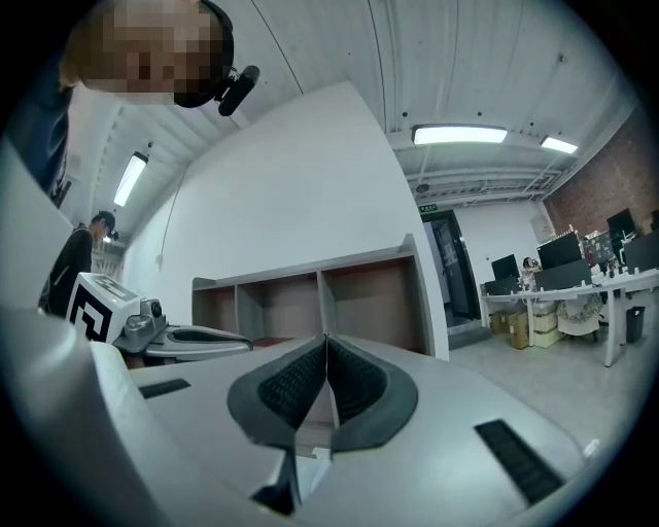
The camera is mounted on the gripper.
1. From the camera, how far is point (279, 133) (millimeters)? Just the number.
839
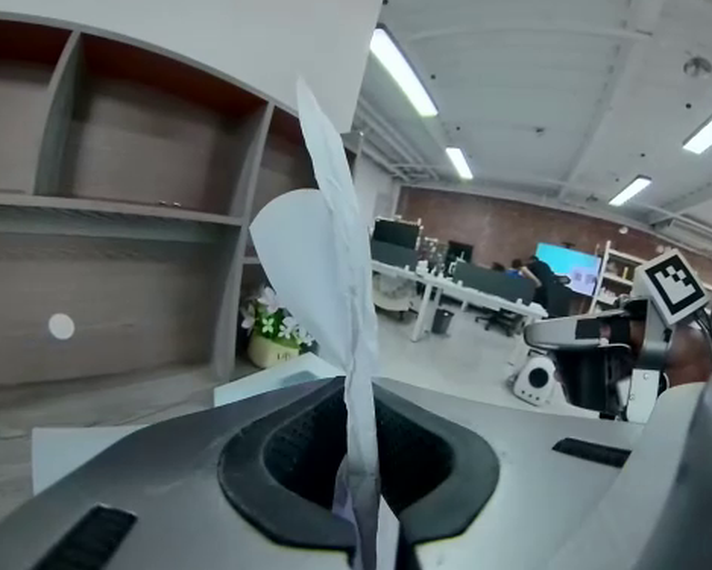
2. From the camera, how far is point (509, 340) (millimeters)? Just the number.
3223
